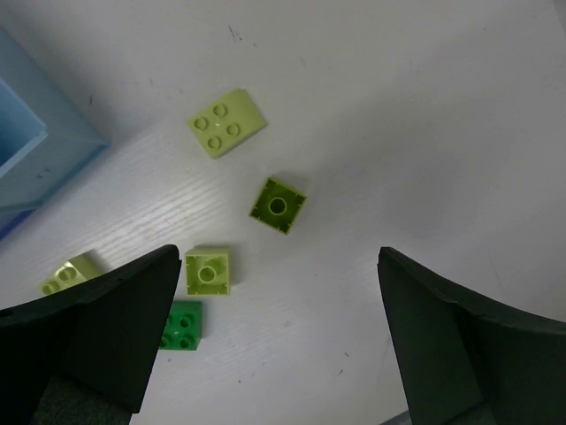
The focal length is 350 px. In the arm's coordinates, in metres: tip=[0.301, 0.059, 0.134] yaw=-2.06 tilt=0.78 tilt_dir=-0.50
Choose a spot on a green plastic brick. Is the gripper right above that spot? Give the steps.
Green plastic brick: at (183, 328)
Where the gripper would land: (281, 223)
Error right in the image ≈ -0.072 m
Error up in the image ≈ -0.077 m
Image right, in the arm's axes = (cos(yaw), sin(yaw)) = (cos(-2.06), sin(-2.06)) = (-0.470, -0.883)
Image up, in the arm's axes = (-sin(yaw), cos(yaw)) = (0.883, -0.470)
Move = error right · image right + error up · image up = -0.072 · (-0.470, -0.883) + (-0.077) · (0.883, -0.470) = (-0.034, 0.100) m
Goal = tip + move = (0.301, 0.059) + (-0.034, 0.100) = (0.267, 0.159) m
Length of the move = √((-0.034)² + 0.100²) = 0.106 m
Lined up (within 0.02 m)? 0.106 ≥ 0.02, so no
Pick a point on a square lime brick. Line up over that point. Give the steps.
Square lime brick: at (80, 269)
Where the gripper would land: (281, 223)
Error right in the image ≈ -0.146 m
Error up in the image ≈ -0.034 m
Image right, in the arm's axes = (cos(yaw), sin(yaw)) = (cos(-2.06), sin(-2.06)) = (-0.470, -0.883)
Image up, in the arm's axes = (-sin(yaw), cos(yaw)) = (0.883, -0.470)
Move = error right · image right + error up · image up = -0.146 · (-0.470, -0.883) + (-0.034) · (0.883, -0.470) = (0.039, 0.145) m
Goal = tip + move = (0.301, 0.059) + (0.039, 0.145) = (0.340, 0.204) m
Length of the move = √(0.039² + 0.145²) = 0.150 m
Lined up before moving (within 0.02 m)? 0.150 ≥ 0.02, so no
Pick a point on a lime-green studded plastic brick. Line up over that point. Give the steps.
Lime-green studded plastic brick: at (233, 119)
Where the gripper would land: (281, 223)
Error right in the image ≈ -0.034 m
Error up in the image ≈ 0.074 m
Image right, in the arm's axes = (cos(yaw), sin(yaw)) = (cos(-2.06), sin(-2.06)) = (-0.470, -0.883)
Image up, in the arm's axes = (-sin(yaw), cos(yaw)) = (0.883, -0.470)
Move = error right · image right + error up · image up = -0.034 · (-0.470, -0.883) + 0.074 · (0.883, -0.470) = (0.081, -0.005) m
Goal = tip + move = (0.301, 0.059) + (0.081, -0.005) = (0.382, 0.054) m
Length of the move = √(0.081² + (-0.005)²) = 0.081 m
Lined up before moving (within 0.02 m)? 0.081 ≥ 0.02, so no
